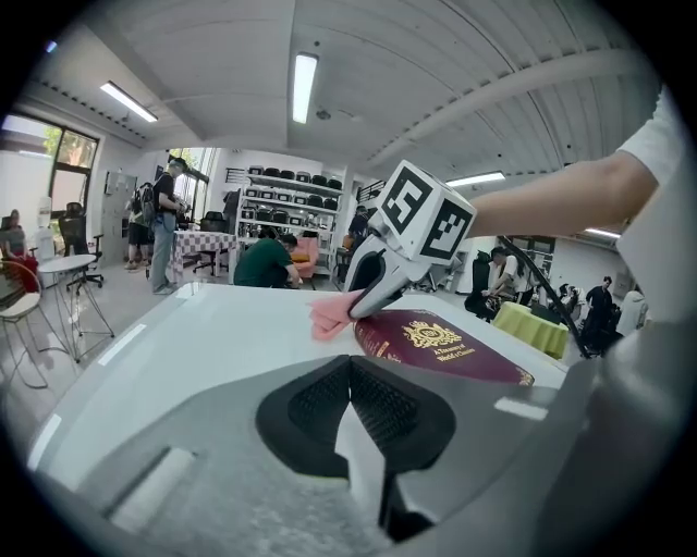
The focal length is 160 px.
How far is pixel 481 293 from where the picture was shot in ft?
6.379

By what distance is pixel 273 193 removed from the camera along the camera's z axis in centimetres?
285.6

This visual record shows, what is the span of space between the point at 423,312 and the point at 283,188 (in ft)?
12.944

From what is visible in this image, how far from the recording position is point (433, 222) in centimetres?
12.2

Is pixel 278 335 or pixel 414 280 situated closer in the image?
pixel 414 280

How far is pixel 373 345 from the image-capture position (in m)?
0.213

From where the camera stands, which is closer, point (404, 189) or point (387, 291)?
point (404, 189)

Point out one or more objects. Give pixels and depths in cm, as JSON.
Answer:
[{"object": "book", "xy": [457, 354], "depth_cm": 17.9}]

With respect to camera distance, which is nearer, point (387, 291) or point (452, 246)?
point (452, 246)

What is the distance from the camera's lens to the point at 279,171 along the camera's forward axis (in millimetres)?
2773

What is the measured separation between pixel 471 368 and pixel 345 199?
12.886 ft

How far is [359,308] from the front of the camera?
0.215 metres

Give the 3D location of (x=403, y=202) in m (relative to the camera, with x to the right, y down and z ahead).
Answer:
(0.053, -0.069, 0.145)

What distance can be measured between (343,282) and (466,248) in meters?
3.933

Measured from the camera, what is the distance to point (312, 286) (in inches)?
112.63

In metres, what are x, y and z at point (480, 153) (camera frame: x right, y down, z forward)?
(2.337, -2.154, 2.027)

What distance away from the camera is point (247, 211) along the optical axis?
9.040 feet

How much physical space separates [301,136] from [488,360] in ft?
13.438
